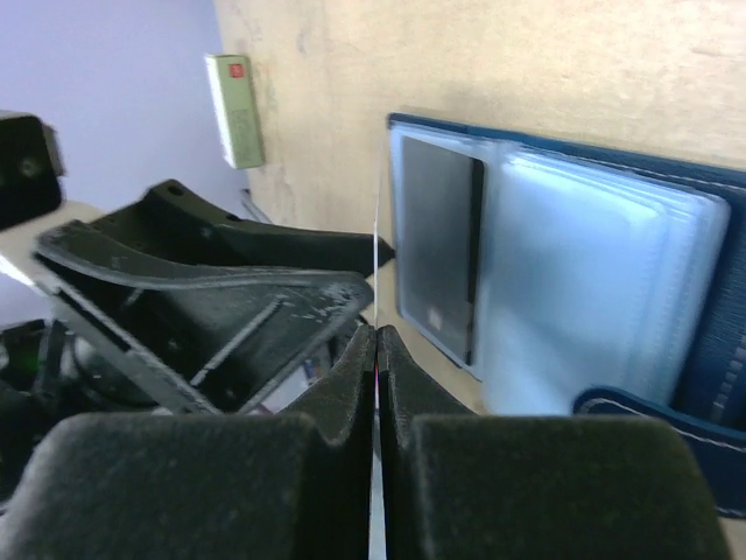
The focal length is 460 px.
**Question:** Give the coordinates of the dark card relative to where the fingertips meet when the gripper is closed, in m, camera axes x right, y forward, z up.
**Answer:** (0.024, 0.038, 0.032)

